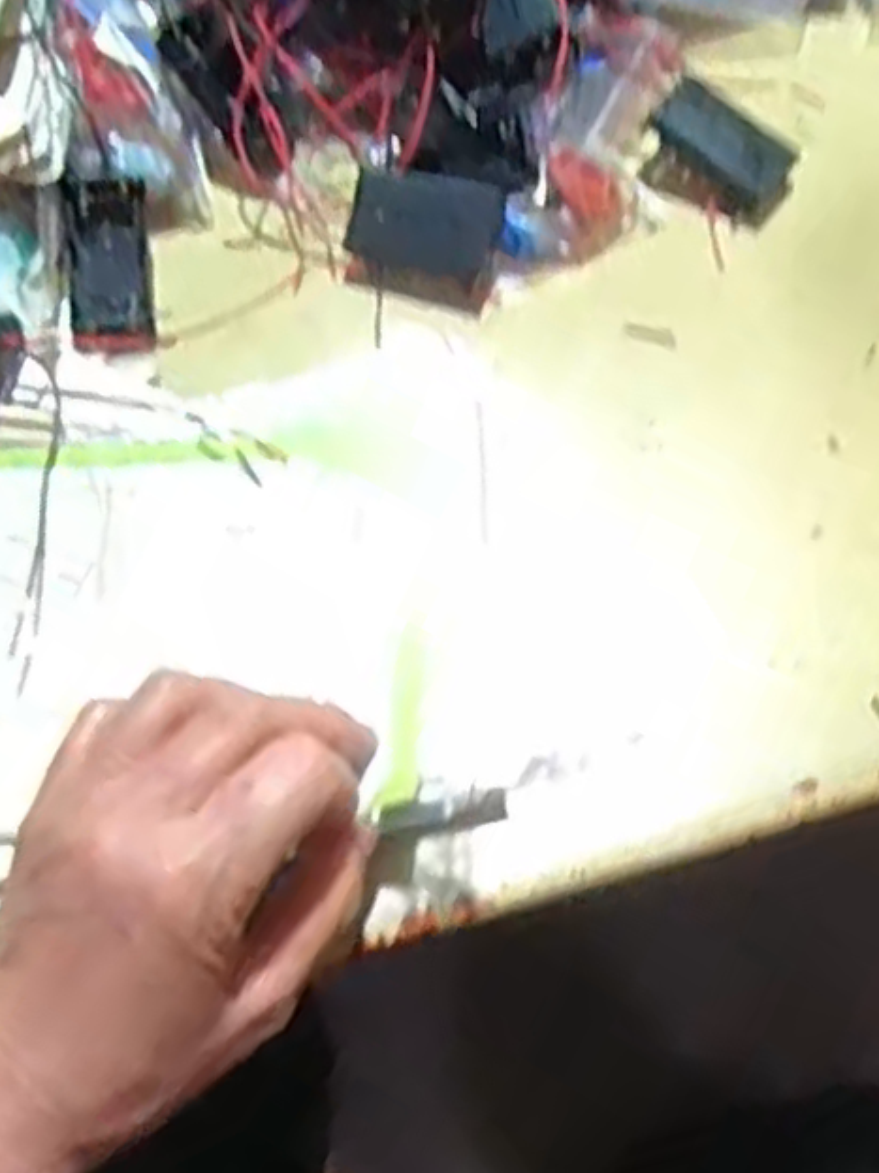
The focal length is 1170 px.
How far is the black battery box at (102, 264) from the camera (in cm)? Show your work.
Opposite edges: (102, 175), (115, 355)
Actual span ≈ 6.9 cm
Span in the image = sqrt((115 - 102)^2 + (355 - 175)^2) = 180 px
Depth = focal length * actual span / span in the image = 1170 * 6.9 / 180 = 44.9 cm
